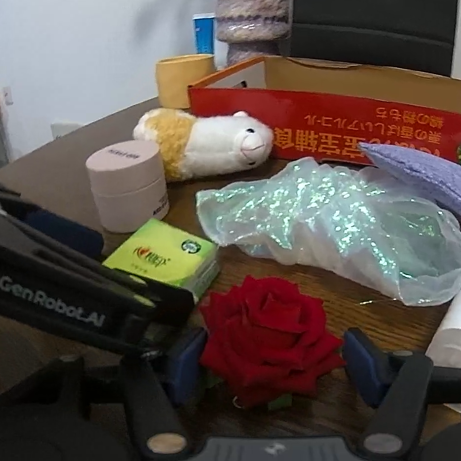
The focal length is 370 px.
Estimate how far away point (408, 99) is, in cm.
47.3
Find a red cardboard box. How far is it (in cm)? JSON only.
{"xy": [321, 109], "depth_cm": 31.0}
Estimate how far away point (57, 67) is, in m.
0.959
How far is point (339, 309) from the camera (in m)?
0.189
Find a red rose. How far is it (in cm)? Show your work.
Position in the image: (271, 345)
Endpoints: (258, 279), (279, 396)
Apparent size = sqrt((279 - 258)**2 + (396 - 279)**2) = 119 px
True size ~ 4.4 cm
Depth = focal length * true size / apparent size = 370 * 4.4 / 119 = 13.7 cm
